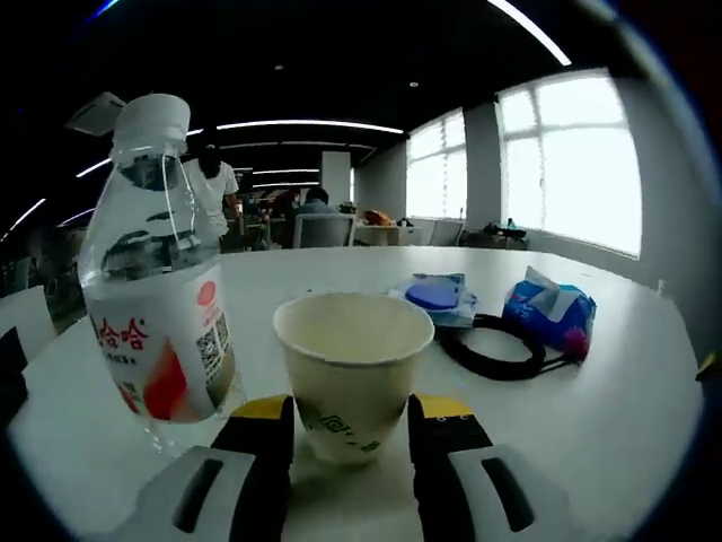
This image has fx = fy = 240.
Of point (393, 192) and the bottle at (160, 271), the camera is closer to the bottle at (160, 271).
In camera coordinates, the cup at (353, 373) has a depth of 3.1 inches.
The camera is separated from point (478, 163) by 117.2 inches.
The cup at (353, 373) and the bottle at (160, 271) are 2.9 inches apart.
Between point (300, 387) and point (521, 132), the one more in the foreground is point (300, 387).
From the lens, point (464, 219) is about 139.1 inches away.
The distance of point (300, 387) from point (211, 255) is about 2.5 inches.
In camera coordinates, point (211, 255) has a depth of 3.0 inches.
